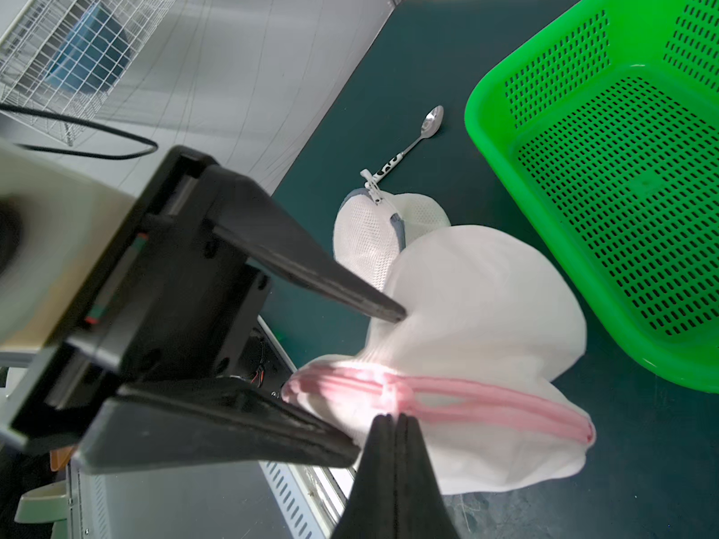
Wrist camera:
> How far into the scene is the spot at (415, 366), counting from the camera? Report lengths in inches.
about 4.6 inches
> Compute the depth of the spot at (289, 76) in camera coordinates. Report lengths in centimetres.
about 65.0 centimetres
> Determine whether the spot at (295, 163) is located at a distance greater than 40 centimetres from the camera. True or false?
true
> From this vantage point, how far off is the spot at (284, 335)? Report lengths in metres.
about 0.545 metres
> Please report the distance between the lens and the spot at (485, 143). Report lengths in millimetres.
about 328 millimetres
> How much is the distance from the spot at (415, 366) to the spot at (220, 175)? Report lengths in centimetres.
about 10.3 centimetres
